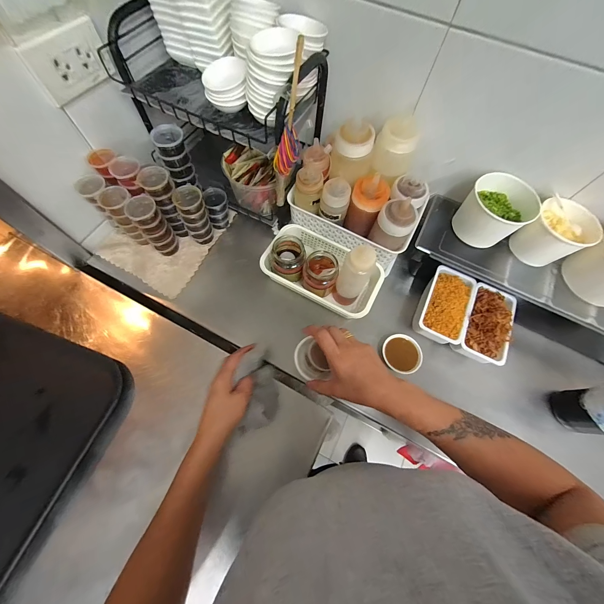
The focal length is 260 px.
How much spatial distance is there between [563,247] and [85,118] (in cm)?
81.9

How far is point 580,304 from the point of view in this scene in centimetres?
45.6

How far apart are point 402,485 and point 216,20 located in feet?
2.168

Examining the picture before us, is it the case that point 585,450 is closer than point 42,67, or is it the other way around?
point 42,67

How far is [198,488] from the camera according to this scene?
1.011 feet

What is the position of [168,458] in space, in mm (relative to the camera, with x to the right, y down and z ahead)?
(-210, 245, 404)

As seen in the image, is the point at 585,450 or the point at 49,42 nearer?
the point at 49,42

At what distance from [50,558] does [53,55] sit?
71.2 cm

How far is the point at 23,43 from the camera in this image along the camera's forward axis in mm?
342

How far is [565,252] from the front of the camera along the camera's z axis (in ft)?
1.362

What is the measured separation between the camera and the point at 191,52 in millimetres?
450

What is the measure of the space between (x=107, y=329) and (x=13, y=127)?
0.328 metres

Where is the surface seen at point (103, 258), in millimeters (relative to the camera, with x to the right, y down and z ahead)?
(-420, -91, 544)

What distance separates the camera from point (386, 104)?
456mm

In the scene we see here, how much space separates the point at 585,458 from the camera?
1.471ft

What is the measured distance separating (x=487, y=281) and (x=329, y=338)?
0.337 meters

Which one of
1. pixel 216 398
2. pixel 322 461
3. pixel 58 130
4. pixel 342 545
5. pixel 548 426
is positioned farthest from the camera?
pixel 322 461

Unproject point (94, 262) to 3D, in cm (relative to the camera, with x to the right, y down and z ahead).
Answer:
(-43.9, -8.4, 54.6)

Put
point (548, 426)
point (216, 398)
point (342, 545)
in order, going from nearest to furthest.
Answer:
1. point (342, 545)
2. point (216, 398)
3. point (548, 426)

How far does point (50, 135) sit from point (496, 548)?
73.8 cm

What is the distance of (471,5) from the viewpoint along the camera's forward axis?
32.1 cm

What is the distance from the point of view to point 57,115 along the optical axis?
408 millimetres

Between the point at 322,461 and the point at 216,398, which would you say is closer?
the point at 216,398
